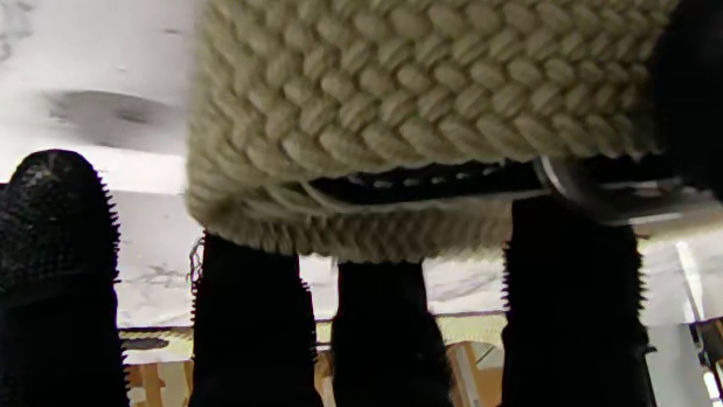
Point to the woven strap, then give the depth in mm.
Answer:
(467, 50), 79 mm

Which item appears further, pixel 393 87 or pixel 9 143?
pixel 9 143

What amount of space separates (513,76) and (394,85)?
0.015 meters

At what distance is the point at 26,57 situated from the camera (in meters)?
0.107

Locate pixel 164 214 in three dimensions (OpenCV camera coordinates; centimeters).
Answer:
(-5.7, 0.3, 19.1)

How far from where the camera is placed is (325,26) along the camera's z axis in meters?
0.082

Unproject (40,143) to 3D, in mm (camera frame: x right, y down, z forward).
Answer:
(-68, -13, 138)

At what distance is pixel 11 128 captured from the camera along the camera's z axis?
0.129m

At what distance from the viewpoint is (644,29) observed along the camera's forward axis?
8.1cm

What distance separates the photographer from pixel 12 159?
0.144 m

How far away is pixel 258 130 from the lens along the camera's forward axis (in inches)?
3.37

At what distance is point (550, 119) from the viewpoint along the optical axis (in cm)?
8.0

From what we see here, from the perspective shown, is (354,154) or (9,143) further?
(9,143)

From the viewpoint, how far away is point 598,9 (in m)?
0.080
